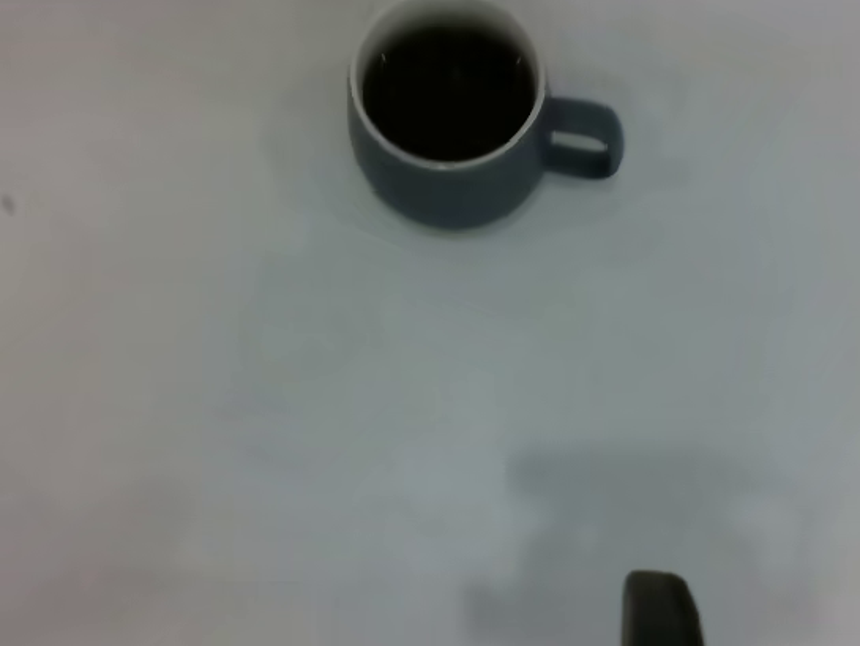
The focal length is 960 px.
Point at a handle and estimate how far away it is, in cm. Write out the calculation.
Pixel: (570, 116)
Endpoints: (584, 101), (584, 177)
Size in pixels = 177 - 101 = 76 px
Real size: about 3.5 cm
Depth = focal length * real size / size in pixels = 960 * 3.5 / 76 = 44.2 cm
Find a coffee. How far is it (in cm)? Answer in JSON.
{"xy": [447, 90], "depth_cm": 43.8}
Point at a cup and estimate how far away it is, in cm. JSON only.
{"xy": [464, 190], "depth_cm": 41.3}
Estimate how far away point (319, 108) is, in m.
0.465
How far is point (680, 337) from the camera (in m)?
0.459
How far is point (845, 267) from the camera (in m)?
0.467
